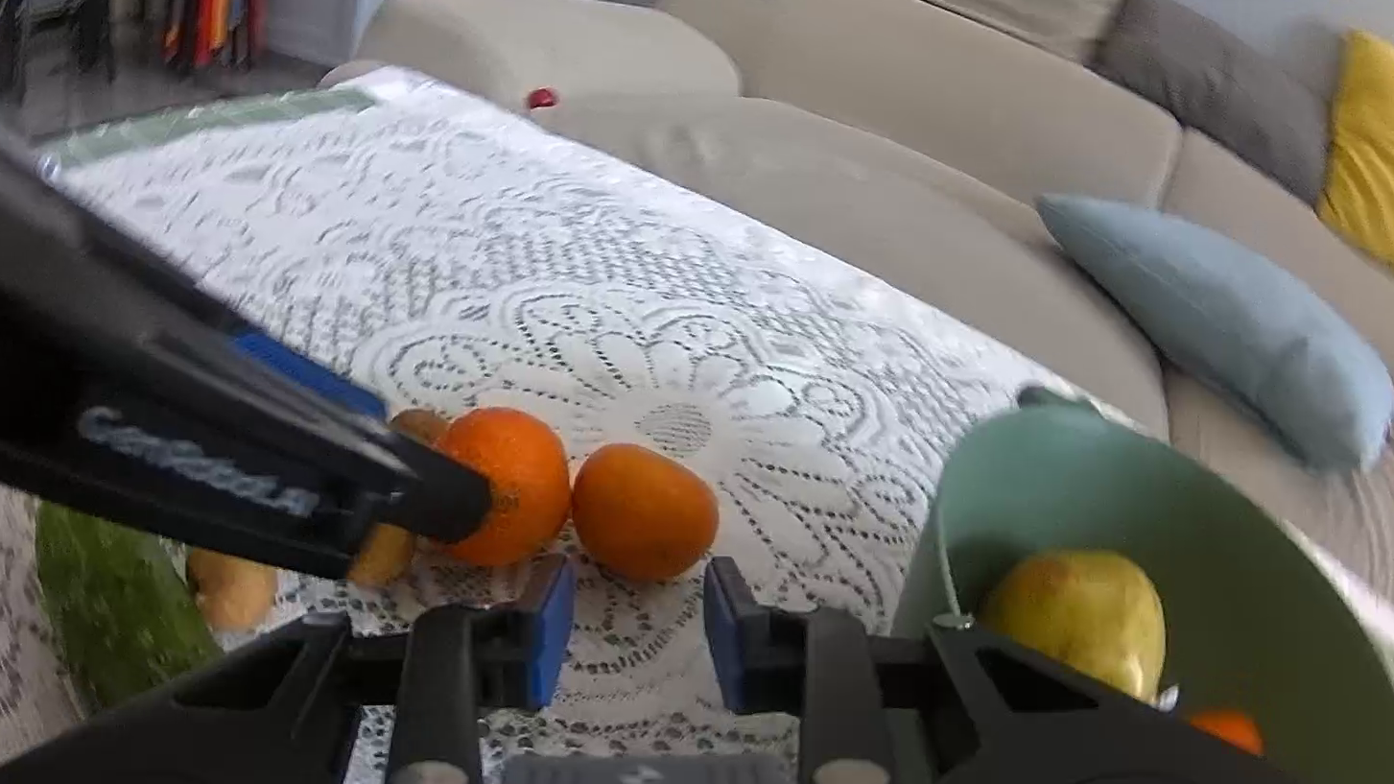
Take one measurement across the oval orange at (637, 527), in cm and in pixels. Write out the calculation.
Actual span ≈ 3.7 cm
Edges: (619, 577), (664, 456)
Apparent span = √((664 − 619)² + (577 − 456)²) = 129 px
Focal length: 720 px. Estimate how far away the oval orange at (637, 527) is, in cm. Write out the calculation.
Distance from the camera = focal length × actual span ÷ apparent span = 720 × 3.7 ÷ 129 = 20.7 cm
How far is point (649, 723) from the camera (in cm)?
17.6
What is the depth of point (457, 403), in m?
0.267
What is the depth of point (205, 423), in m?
0.068
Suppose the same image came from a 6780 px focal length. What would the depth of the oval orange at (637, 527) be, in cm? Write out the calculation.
Distance from the camera = focal length × actual span ÷ apparent span = 6780 × 3.7 ÷ 129 = 194.5 cm
